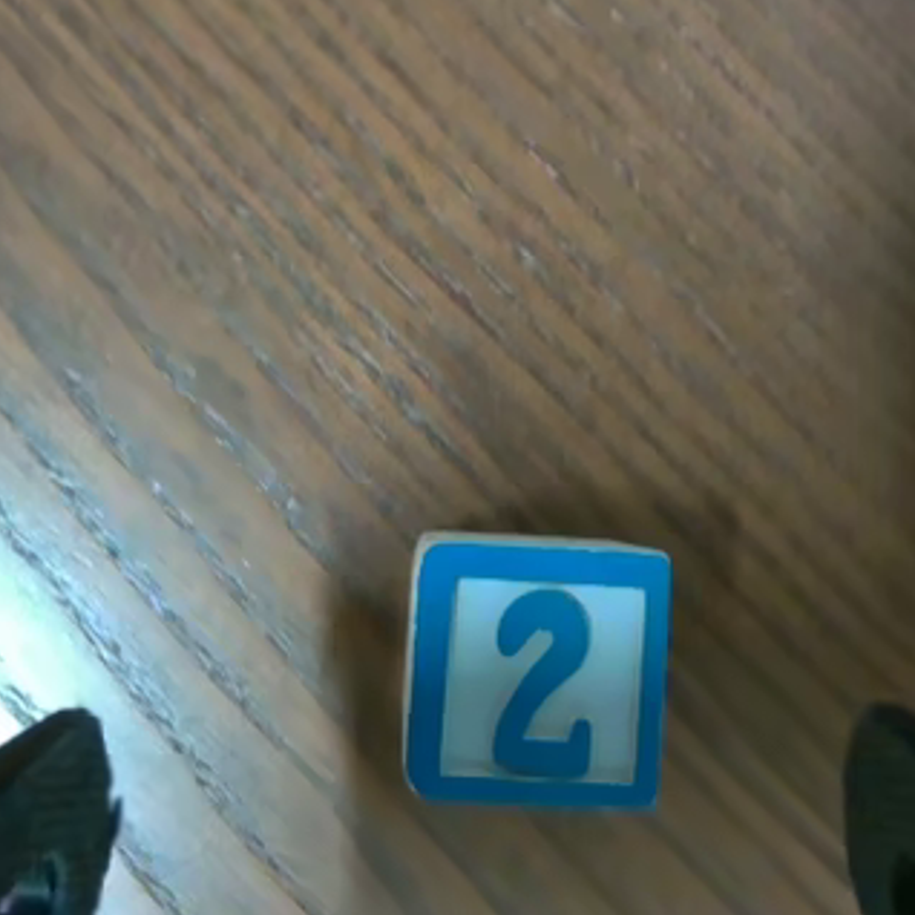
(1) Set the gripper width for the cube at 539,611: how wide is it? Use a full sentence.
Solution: A gripper closing on the cube at 539,611 needs an opening of about 30 mm.
